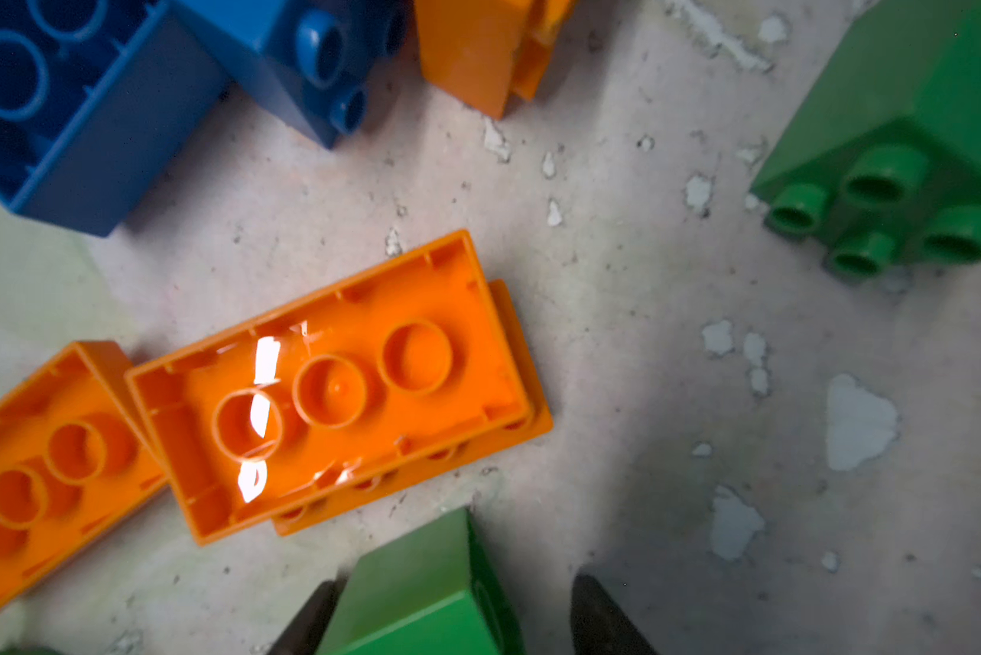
- Imagine arms parked at each side of the frame. Which arm, left or right, would need to stretch more to reach the green lego at pixel [884, 173]?
- Left
- Suppose a toy car drives from the green lego at pixel [884, 173] straight to the photo's left side. Does it have to cross the middle of the photo?
- Yes
